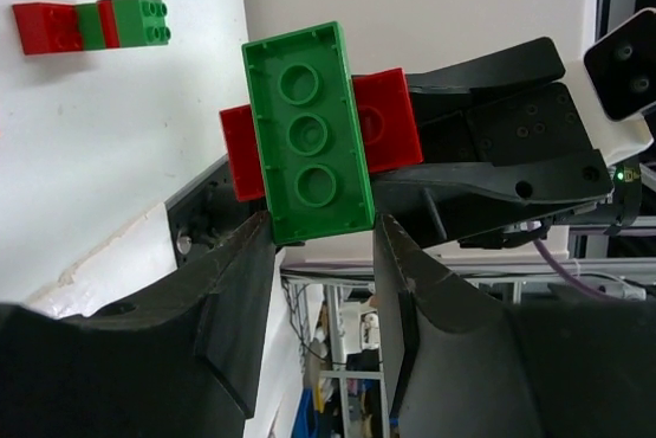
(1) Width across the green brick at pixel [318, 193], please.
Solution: 0.032 meters
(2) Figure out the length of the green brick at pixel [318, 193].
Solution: 0.064 meters
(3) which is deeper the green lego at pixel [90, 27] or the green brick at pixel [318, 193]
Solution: the green lego
